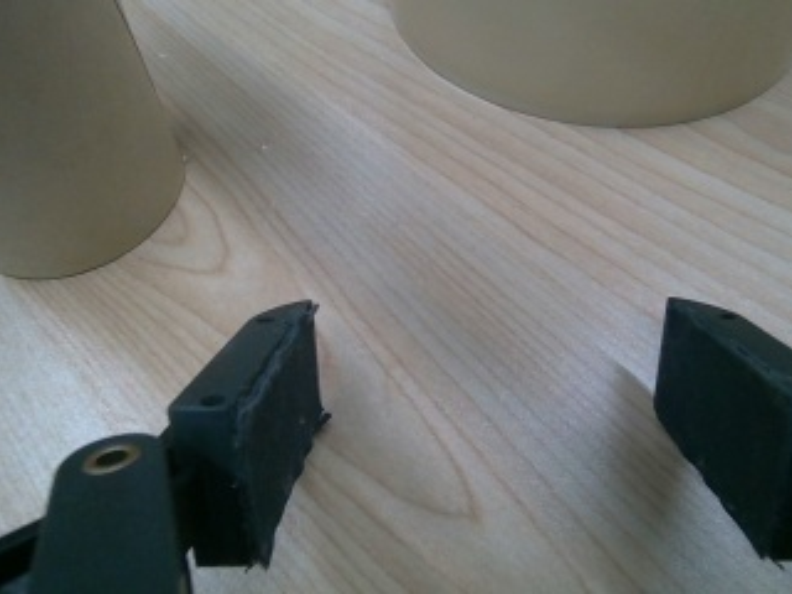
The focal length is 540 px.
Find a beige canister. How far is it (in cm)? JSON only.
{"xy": [605, 63], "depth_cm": 12.9}
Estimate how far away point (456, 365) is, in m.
0.111
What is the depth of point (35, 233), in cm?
10.9
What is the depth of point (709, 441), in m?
0.079
